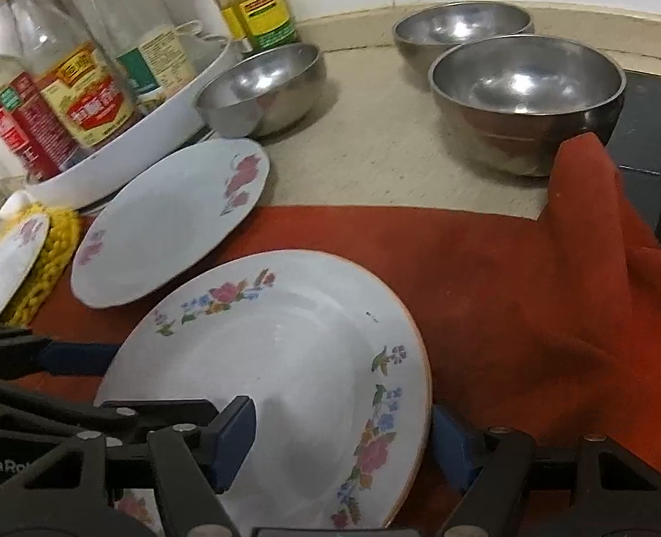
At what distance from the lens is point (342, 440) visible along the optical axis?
15.7cm

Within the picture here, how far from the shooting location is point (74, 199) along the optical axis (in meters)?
0.380

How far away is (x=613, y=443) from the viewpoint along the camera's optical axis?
2.98 inches

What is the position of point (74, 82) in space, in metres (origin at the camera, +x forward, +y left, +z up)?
(0.308, 0.222, 0.167)

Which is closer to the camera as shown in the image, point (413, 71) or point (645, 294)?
point (645, 294)

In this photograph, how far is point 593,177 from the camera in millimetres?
150

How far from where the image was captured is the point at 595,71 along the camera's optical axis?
20.2 centimetres

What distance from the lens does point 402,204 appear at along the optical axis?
0.833 feet

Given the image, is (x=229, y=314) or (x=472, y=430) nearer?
(x=472, y=430)

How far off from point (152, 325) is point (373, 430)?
141 mm

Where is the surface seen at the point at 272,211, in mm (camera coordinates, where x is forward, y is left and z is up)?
(282, 38, 37)

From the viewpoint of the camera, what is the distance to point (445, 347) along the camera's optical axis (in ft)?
0.571

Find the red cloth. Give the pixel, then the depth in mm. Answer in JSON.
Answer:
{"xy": [538, 297], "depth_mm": 163}

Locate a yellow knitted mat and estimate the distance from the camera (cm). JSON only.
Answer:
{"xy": [45, 262], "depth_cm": 34.0}

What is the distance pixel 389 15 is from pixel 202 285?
35.6 centimetres

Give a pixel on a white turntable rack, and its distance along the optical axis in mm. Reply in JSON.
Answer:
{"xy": [133, 156], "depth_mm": 369}

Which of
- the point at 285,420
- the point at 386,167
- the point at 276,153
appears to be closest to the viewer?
the point at 285,420

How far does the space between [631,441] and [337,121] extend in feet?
1.023

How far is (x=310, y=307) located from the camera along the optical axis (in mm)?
203

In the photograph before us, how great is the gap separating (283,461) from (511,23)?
36.0 cm
